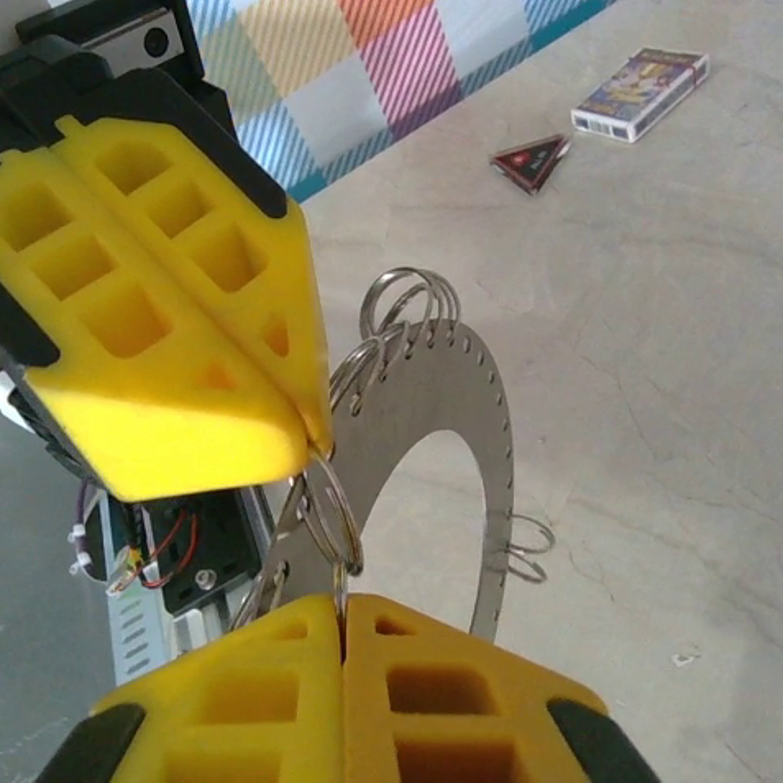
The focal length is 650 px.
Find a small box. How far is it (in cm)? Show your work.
Pixel: (655, 81)
Opposite edges: (594, 134), (685, 53)
Apparent size = √((685 - 594)² + (134 - 53)²) = 122 px
Real size ≈ 9.2 cm
Depth = focal length × real size / apparent size = 650 × 9.2 / 122 = 49.0 cm
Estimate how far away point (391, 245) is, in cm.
55.3
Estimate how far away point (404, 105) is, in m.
0.683
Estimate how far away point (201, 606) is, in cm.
42.1
